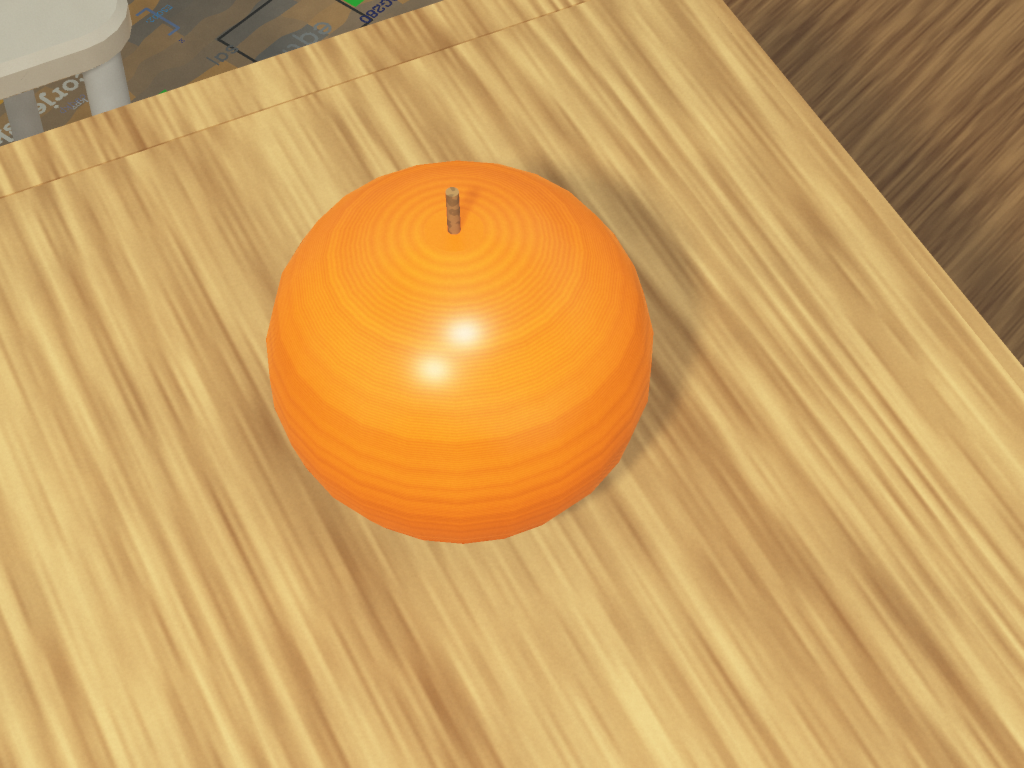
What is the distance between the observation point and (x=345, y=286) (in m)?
0.410

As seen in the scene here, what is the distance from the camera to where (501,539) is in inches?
17.82

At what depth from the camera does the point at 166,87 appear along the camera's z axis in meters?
2.080

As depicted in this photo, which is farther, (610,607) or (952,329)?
(952,329)

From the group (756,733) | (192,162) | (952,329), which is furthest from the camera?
(192,162)

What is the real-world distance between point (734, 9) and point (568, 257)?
1.657 feet

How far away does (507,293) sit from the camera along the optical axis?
40.4 centimetres

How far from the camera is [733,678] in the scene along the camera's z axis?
0.431m

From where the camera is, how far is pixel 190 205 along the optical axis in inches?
20.23

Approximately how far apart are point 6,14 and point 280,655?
110.5cm

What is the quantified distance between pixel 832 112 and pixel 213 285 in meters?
0.416

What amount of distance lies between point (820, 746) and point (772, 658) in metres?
0.021

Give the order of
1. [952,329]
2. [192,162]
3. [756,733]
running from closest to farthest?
[756,733], [952,329], [192,162]

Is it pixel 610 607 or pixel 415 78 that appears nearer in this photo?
pixel 610 607

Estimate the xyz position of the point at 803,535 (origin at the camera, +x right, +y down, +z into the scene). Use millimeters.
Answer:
(60, 31, 452)

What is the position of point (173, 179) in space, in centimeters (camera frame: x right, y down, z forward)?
(-8.0, -4.8, 51.9)

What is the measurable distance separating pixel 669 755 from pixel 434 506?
0.216 feet

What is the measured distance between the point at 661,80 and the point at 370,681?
0.182 meters

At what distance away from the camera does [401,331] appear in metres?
0.403

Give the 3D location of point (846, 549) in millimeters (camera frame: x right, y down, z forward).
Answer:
(69, 34, 450)

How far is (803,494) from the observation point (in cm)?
45.9

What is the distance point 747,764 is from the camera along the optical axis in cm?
41.9
